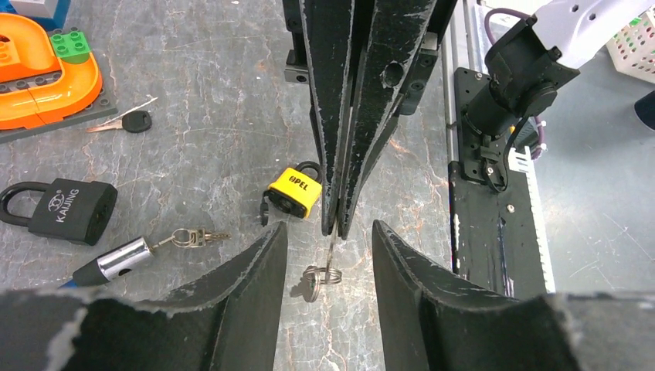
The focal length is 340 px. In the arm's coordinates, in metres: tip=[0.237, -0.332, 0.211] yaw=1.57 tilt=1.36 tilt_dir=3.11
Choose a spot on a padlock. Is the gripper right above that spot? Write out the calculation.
Padlock: pixel (71, 216)
Going straight down, the gripper lands at: (325, 234)
Error right in the image: about -0.198 m
Error up in the image: about 0.057 m
Image right, in the arm's axes = (cos(yaw), sin(yaw)) = (cos(1.57), sin(1.57)) = (0.001, 1.000)
Image up, in the arm's axes = (-sin(yaw), cos(yaw)) = (-1.000, 0.001)
Move = error right * image right + error up * image up = -0.198 * (0.001, 1.000) + 0.057 * (-1.000, 0.001) = (-0.057, -0.198) m
Target = tip + move = (0.237, -0.332) + (-0.057, -0.198) = (0.180, -0.530) m
Distance to move = sqrt((-0.057)^2 + (-0.198)^2) = 0.206 m
Lined up (within 0.02 m)? 0.206 >= 0.02, so no
